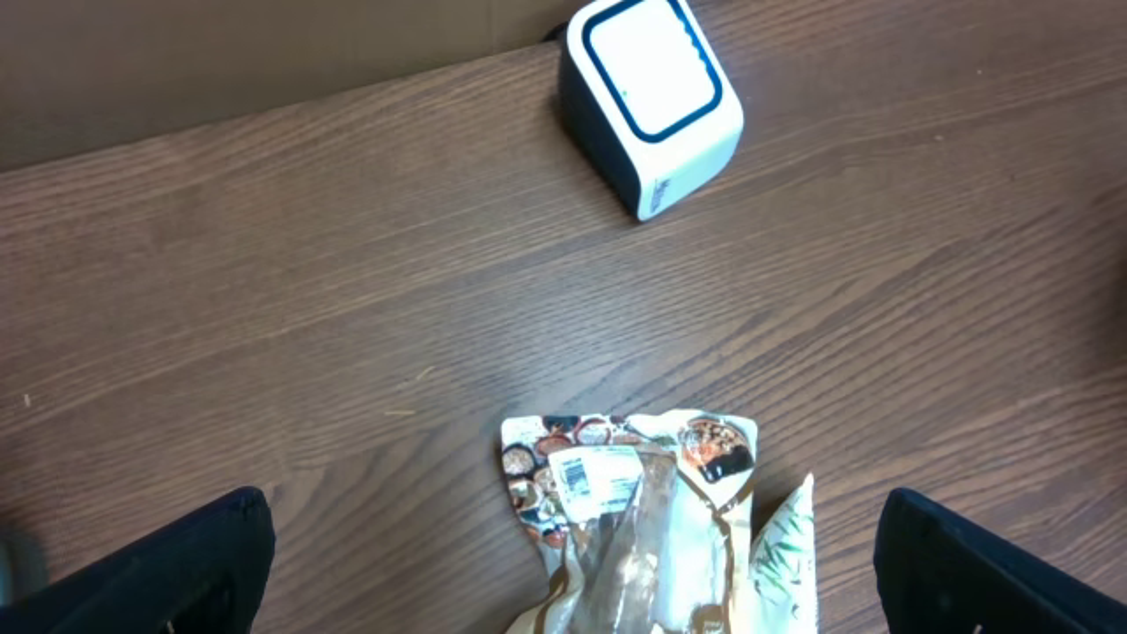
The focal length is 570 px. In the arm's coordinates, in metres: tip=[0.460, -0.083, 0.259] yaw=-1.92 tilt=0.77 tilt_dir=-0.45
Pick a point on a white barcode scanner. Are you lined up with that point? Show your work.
White barcode scanner: pixel (652, 108)
Where the gripper would land if lowered straight down: (520, 507)
Error right in the image ≈ 0.071 m
Error up in the image ≈ 0.234 m
Image right, in the arm's axes = (cos(yaw), sin(yaw)) = (cos(-1.92), sin(-1.92)) = (-0.342, -0.940)
Image up, in the arm's axes = (-sin(yaw), cos(yaw)) = (0.940, -0.342)
Move = error right × image right + error up × image up = 0.071 × (-0.342, -0.940) + 0.234 × (0.940, -0.342) = (0.196, -0.147) m
New position = tip + move = (0.460, -0.083) + (0.196, -0.147) = (0.656, -0.230) m
Length of the move = √(0.196² + (-0.147)²) = 0.245 m
Lined up (within 0.02 m)? 0.245 ≥ 0.02, so no
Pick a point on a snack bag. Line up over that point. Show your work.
Snack bag: pixel (627, 485)
Where the gripper would land if lowered straight down: (520, 507)
Error right in the image ≈ 0.057 m
Error up in the image ≈ 0.012 m
Image right, in the arm's axes = (cos(yaw), sin(yaw)) = (cos(-1.92), sin(-1.92)) = (-0.342, -0.940)
Image up, in the arm's axes = (-sin(yaw), cos(yaw)) = (0.940, -0.342)
Move = error right × image right + error up × image up = 0.057 × (-0.342, -0.940) + 0.012 × (0.940, -0.342) = (-0.008, -0.058) m
New position = tip + move = (0.460, -0.083) + (-0.008, -0.058) = (0.452, -0.141) m
Length of the move = √((-0.008)² + (-0.058)²) = 0.059 m
Lined up to begin with (within 0.02 m)? 0.059 ≥ 0.02, so no
